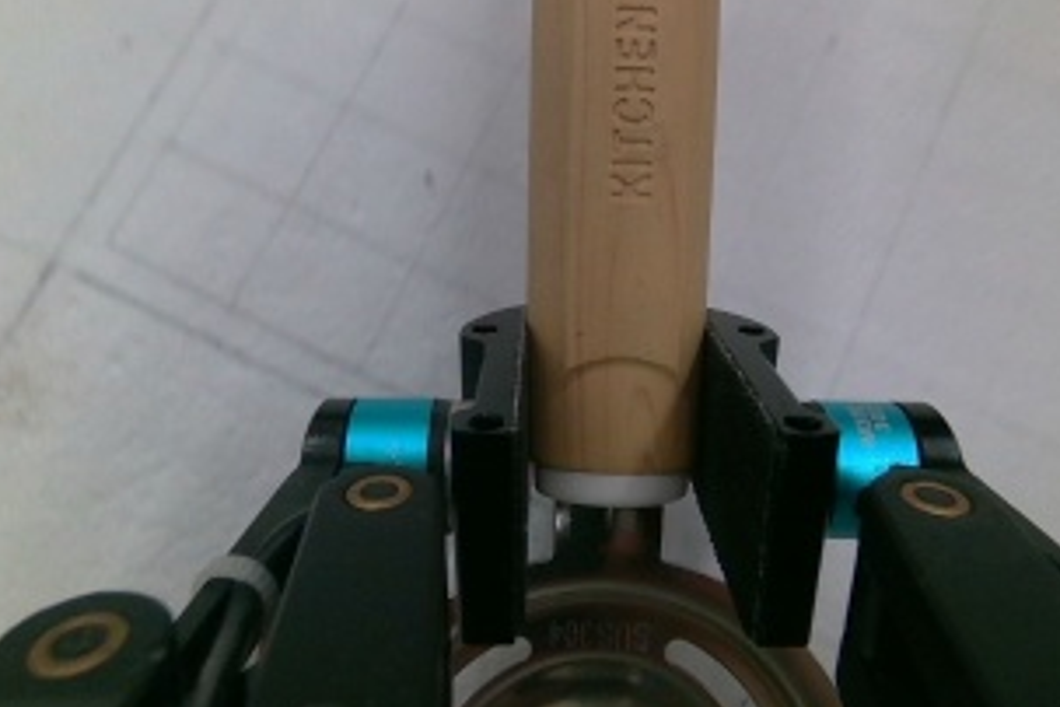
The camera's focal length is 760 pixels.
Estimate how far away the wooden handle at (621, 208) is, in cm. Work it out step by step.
Real size ≈ 2.2 cm
Edges: (528, 206), (706, 211)
Size in the image = √((706 − 528)² + (211 − 206)²) = 178 px
Depth = focal length × real size ÷ size in the image = 760 × 2.2 ÷ 178 = 9.4 cm
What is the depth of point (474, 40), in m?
0.132
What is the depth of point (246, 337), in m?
0.122
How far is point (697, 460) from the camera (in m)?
0.095
